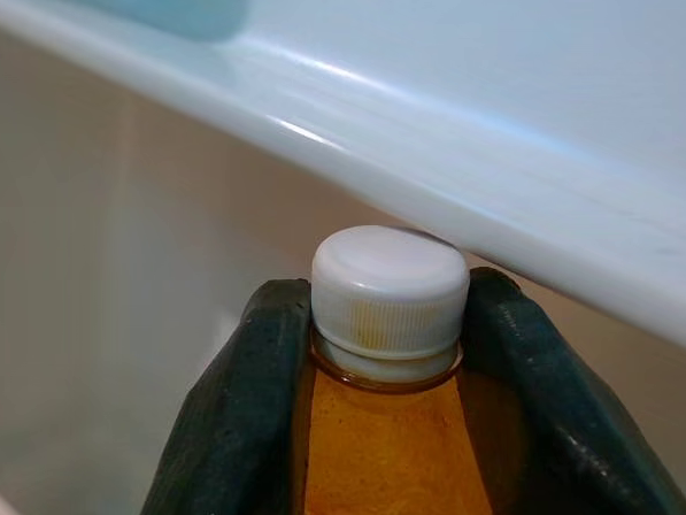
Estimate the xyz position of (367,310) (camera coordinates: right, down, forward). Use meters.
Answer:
(0.004, 0.008, 0.071)

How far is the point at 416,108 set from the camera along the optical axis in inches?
4.69

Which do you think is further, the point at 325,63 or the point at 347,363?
the point at 325,63

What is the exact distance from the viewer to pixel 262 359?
6.5 cm

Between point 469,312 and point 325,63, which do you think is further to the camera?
point 325,63

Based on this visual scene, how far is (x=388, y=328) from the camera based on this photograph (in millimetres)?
72

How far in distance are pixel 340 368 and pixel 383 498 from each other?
0.03 metres

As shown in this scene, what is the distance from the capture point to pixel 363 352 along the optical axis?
7.4 cm

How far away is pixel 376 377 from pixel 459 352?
0.02 metres

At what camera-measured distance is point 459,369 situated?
3.17 inches

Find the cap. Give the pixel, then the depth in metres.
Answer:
(388, 287), 0.071 metres

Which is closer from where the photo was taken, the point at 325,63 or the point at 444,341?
the point at 444,341

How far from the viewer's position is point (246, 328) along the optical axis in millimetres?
72

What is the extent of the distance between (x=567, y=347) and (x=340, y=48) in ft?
0.32

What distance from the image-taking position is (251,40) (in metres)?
0.14

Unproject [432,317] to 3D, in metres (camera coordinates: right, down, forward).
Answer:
(0.014, 0.009, 0.073)

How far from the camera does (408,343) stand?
0.239 ft

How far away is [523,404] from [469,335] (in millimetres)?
17
